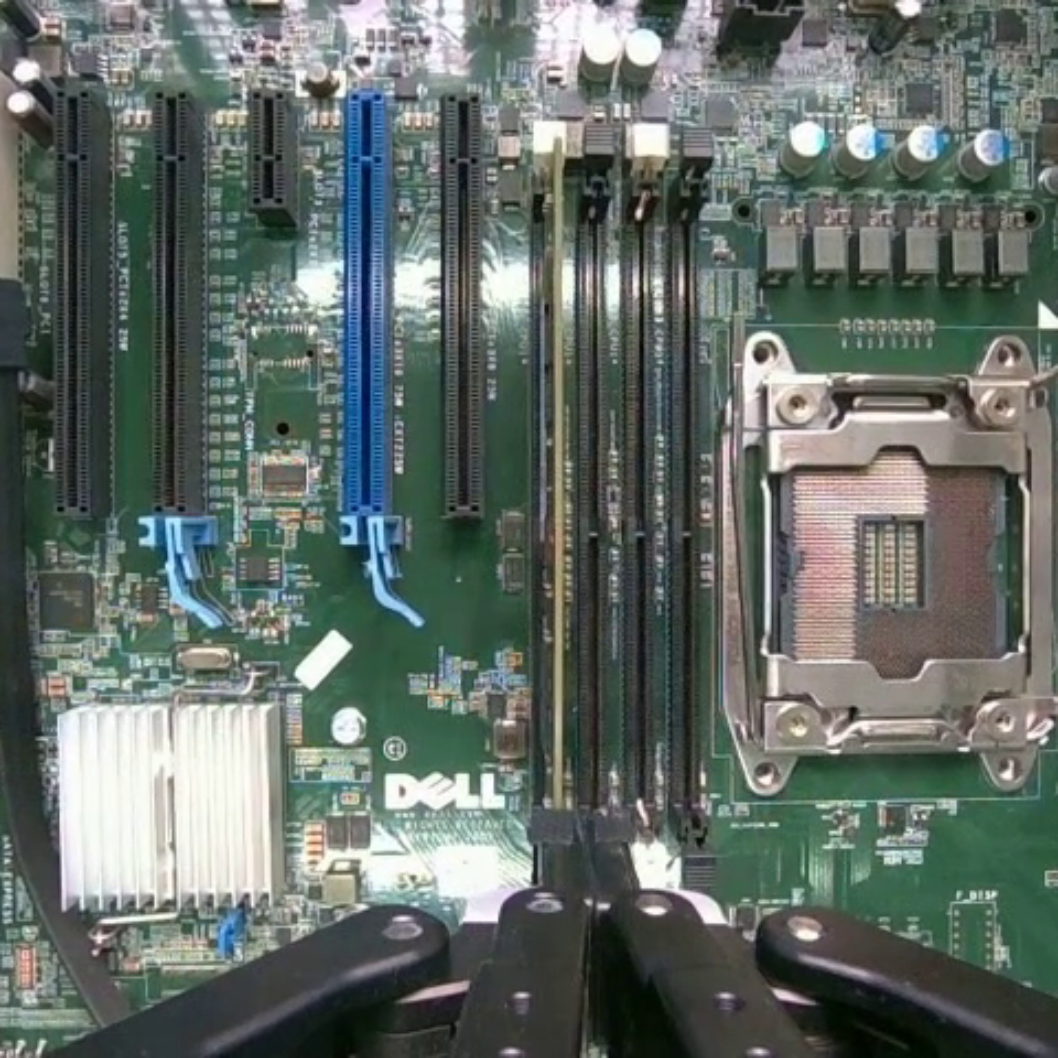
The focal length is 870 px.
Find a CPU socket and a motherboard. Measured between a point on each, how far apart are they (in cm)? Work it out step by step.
CPU socket: pixel (882, 497), depth ~ 19.2 cm
Motherboard: pixel (541, 419), depth ~ 18.9 cm
Difference across the image ~ 7.8 cm
Depth difference = 19.2 - 18.9 = 0.3 cm
Total distance = sqrt(difference across the image**2 + depth difference**2) = sqrt(7.8**2 + 0.3**2) = 7.8 cm
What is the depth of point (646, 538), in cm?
19.1
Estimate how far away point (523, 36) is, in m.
0.193
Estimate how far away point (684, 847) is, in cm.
18.7
